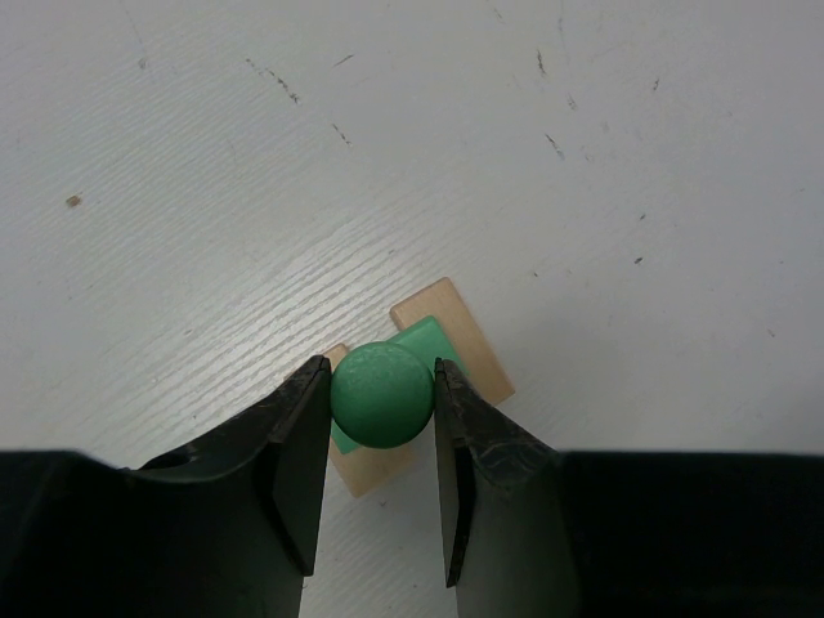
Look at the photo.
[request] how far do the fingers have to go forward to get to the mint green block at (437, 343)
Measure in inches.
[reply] 1.5 inches
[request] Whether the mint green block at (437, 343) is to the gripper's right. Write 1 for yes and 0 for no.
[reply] 1
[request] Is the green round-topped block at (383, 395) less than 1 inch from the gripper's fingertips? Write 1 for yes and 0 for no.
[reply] 1
